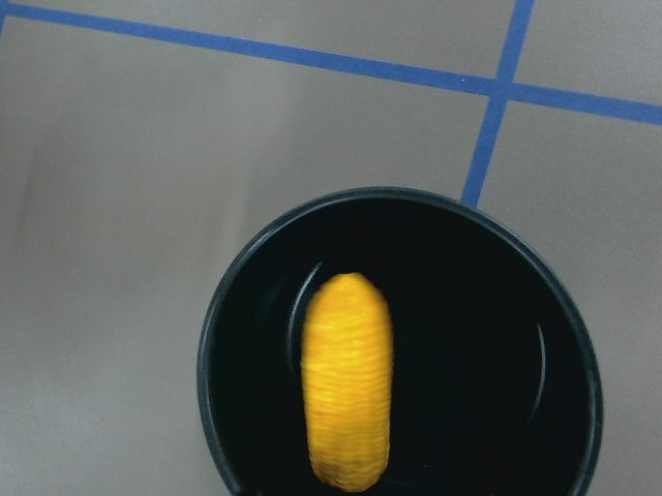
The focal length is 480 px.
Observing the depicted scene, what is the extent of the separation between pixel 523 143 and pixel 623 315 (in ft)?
0.35

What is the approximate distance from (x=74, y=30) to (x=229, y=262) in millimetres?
226

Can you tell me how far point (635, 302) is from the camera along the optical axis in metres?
0.25

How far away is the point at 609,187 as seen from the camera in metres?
0.26

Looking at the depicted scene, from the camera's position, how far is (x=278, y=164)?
12.39 inches

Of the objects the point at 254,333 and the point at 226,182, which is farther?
the point at 226,182

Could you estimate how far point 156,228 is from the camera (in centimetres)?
34.2

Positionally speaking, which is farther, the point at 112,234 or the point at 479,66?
the point at 112,234

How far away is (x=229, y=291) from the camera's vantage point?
0.23 metres

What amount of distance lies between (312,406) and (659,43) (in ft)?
0.88

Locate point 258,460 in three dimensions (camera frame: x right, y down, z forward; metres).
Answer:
(-0.038, 0.112, 0.249)

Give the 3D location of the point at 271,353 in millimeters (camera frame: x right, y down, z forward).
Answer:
(-37, 66, 294)

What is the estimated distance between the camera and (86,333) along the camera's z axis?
359mm

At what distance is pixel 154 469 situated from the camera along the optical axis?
1.110 ft

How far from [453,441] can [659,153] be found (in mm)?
193

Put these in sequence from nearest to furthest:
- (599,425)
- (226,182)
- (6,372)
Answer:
(599,425) < (226,182) < (6,372)

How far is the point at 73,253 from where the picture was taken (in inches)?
14.33

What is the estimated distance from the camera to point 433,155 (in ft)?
0.93

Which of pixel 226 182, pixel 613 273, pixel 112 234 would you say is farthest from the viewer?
pixel 112 234

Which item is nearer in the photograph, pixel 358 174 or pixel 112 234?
pixel 358 174

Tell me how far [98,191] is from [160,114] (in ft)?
0.25

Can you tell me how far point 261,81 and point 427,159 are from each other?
125mm

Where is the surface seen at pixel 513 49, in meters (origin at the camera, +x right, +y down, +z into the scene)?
(0.104, -0.113, 0.273)
